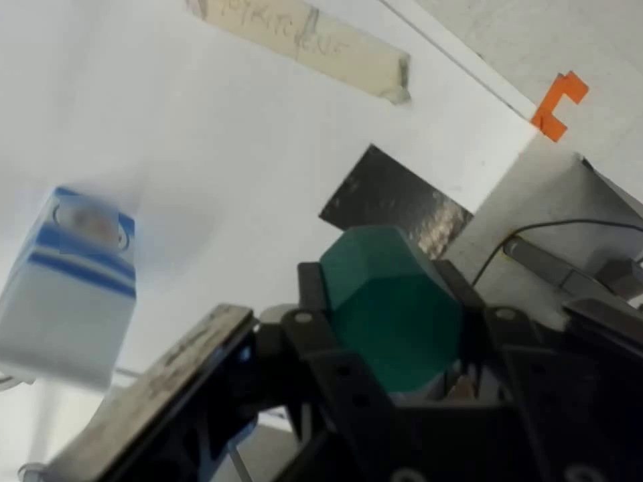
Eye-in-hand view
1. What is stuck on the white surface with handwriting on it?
Tape
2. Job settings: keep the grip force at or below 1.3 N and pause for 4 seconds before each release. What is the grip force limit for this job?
1.3 N
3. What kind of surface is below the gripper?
A flat white surface
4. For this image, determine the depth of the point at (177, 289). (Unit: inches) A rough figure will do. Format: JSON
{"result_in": 10}
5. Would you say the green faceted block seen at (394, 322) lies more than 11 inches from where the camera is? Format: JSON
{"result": false}
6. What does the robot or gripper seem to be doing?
It seems to be holding a green faceted object above a white surface, perhaps to move or place it.
